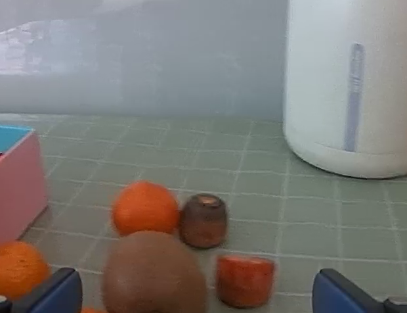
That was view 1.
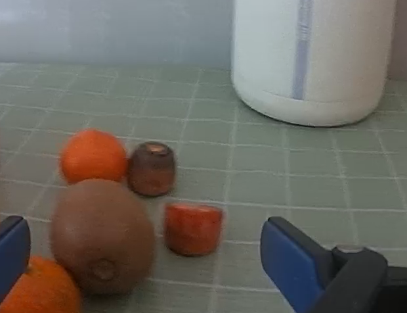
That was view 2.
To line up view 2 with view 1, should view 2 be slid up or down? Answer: down
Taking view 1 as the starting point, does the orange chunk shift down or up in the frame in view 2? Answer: up
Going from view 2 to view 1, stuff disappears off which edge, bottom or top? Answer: bottom
